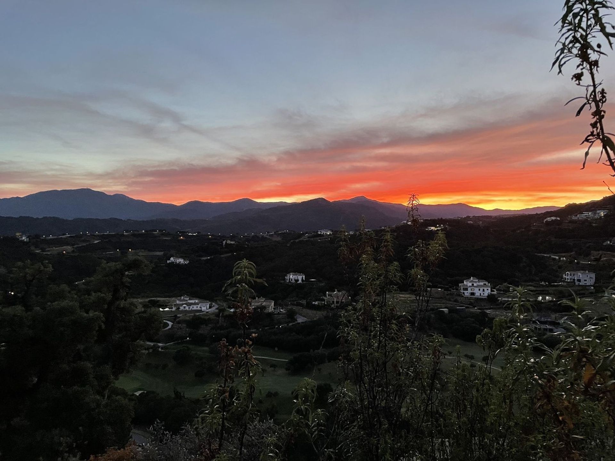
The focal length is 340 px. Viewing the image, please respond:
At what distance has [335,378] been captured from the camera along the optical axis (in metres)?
13.9

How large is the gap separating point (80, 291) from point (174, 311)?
67.0 ft

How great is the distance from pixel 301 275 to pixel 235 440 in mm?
31227

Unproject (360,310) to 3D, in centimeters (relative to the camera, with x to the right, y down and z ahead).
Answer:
(56, 84, 363)

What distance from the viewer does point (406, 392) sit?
11.1 feet

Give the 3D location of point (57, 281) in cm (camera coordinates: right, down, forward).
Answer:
(-2165, 439, 2961)

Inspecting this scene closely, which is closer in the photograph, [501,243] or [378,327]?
[378,327]

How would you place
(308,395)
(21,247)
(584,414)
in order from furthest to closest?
(21,247) > (308,395) > (584,414)

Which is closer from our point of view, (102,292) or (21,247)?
(102,292)

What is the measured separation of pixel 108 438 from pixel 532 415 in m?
8.93

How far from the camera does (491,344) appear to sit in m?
3.12

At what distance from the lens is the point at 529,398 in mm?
2549

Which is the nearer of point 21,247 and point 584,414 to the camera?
point 584,414

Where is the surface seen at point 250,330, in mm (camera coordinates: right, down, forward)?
(-3962, 6914, 23719)

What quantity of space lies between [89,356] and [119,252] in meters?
47.5

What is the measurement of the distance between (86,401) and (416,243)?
833 cm

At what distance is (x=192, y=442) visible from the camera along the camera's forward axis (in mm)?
7184

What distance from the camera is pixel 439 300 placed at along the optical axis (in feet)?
86.7

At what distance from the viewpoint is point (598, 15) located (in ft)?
4.63

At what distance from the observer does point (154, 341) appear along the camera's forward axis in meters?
22.6

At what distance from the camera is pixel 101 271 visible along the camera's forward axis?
33.6ft

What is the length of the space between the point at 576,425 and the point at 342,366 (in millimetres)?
1966

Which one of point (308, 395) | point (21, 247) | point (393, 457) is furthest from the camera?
point (21, 247)
